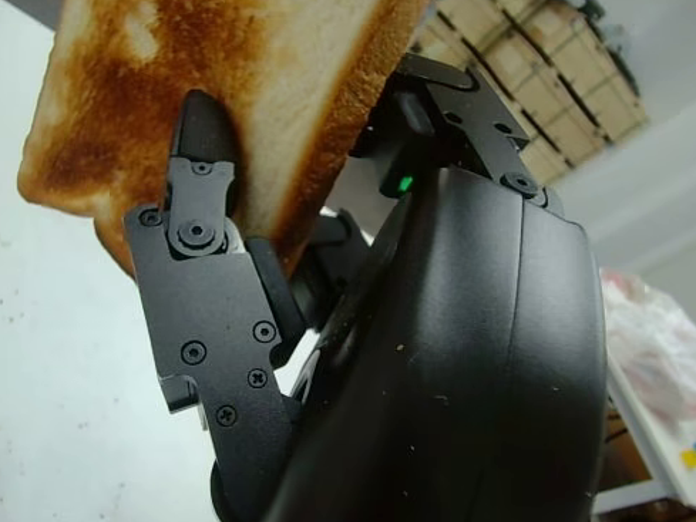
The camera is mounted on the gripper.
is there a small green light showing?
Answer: yes, there is
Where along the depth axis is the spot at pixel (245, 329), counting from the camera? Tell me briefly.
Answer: 73 millimeters, roughly.
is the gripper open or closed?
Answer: it's partly closed, gripping something between its fingers.
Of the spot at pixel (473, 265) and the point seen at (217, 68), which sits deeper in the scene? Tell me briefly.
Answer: The point seen at (217, 68) is farther.
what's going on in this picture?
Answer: a black robotic hand is holding toasted bread above a white surface, with stacked cardboard boxes in the background.
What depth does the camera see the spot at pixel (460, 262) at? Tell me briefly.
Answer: The depth is 68 millimeters.
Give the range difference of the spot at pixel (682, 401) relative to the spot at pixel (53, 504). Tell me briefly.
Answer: Just about 966 millimeters.
